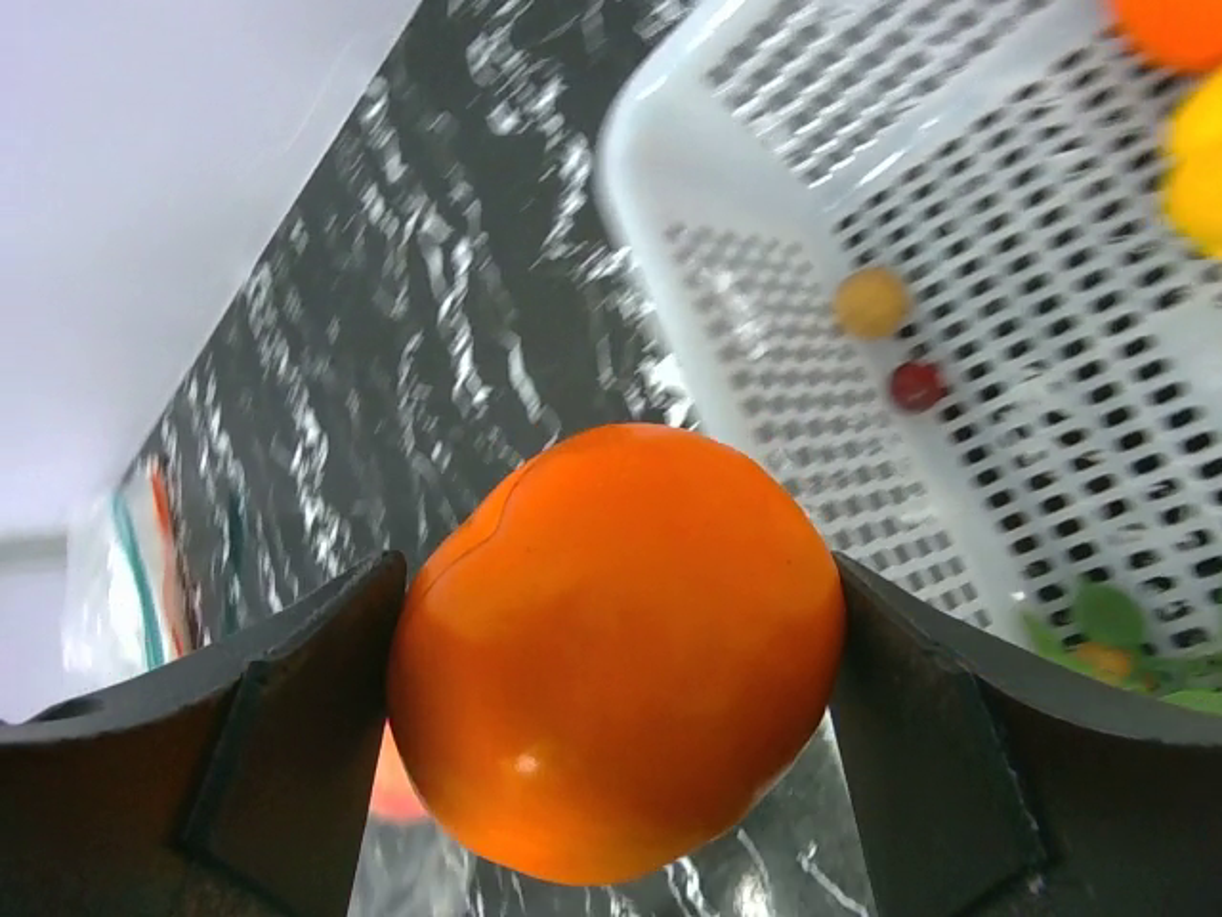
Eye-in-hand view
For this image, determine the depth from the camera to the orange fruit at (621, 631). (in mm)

103 millimetres

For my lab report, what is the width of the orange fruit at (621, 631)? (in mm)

73 millimetres

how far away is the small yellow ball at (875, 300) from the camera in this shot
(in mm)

294 millimetres

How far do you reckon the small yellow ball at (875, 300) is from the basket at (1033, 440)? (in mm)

79 millimetres

